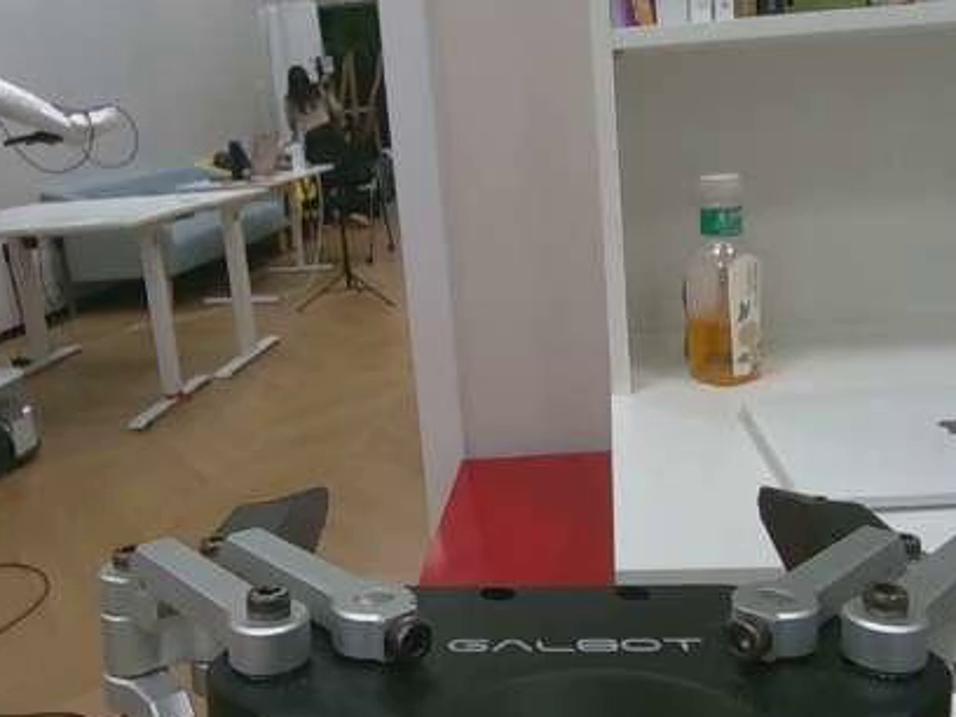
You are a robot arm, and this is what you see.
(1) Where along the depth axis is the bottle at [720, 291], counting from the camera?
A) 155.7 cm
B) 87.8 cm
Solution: B) 87.8 cm
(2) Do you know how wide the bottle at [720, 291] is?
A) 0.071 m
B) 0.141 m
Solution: A) 0.071 m
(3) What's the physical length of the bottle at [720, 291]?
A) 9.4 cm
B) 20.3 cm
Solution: B) 20.3 cm
